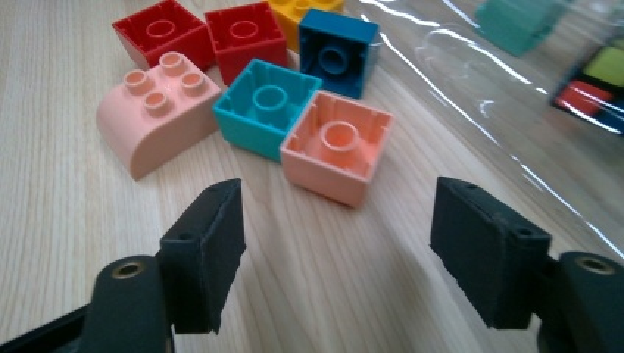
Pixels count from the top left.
How far off is the spot at pixel column 325, row 208 from whoever took this picture?
Options: 4.9 inches | 19.0 inches | 2.5 inches | 9.6 inches
4.9 inches
How far into the scene is the spot at pixel column 361, row 25, counting from the camera?
Options: 5.2 inches | 9.3 inches
5.2 inches
Is the camera more than 4 inches away from the spot at pixel column 267, row 155?
Options: Yes | No
Yes
